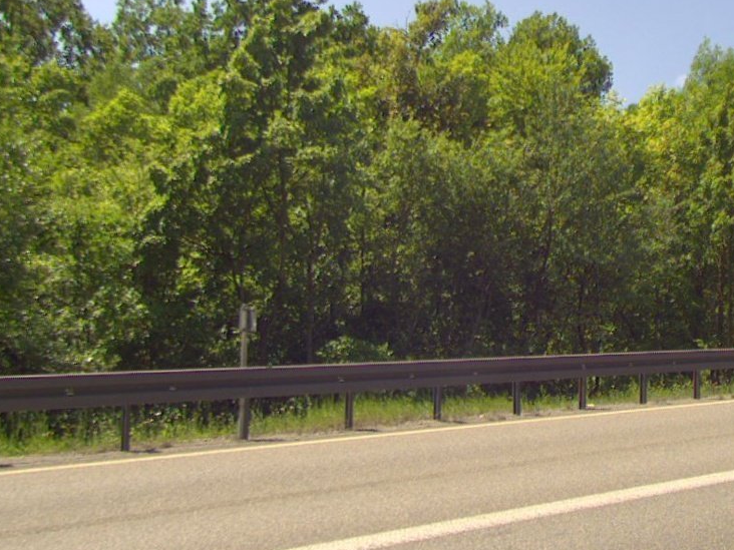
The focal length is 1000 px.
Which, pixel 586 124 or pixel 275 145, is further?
pixel 586 124

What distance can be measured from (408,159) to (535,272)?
13.4 ft

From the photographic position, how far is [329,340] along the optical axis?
2491 cm

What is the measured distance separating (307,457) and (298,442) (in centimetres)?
90

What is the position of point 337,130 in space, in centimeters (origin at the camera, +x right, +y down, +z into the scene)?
(-52, -268, 1940)

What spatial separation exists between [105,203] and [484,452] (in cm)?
1205

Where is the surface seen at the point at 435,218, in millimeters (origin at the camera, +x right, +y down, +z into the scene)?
(1661, -1263, 23444)

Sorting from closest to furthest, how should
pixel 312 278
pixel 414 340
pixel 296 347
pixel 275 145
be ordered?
pixel 275 145 → pixel 312 278 → pixel 414 340 → pixel 296 347

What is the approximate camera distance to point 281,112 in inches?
776

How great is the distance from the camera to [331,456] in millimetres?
9155

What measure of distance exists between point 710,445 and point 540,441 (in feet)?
5.60

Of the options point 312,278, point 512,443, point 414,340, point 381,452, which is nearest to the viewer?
point 381,452

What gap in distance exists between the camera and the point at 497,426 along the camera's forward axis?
443 inches

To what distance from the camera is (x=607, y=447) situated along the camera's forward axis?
968 centimetres

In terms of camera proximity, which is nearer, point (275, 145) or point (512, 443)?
point (512, 443)

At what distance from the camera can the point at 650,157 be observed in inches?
1143

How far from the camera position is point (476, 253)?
75.6 feet

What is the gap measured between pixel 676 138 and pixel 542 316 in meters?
9.89

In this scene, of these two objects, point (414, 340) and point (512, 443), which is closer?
point (512, 443)

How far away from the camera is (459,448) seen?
9635mm

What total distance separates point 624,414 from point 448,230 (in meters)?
10.5

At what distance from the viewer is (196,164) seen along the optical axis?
18600mm

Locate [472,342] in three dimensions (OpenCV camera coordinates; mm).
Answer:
(2365, 1432, 21792)
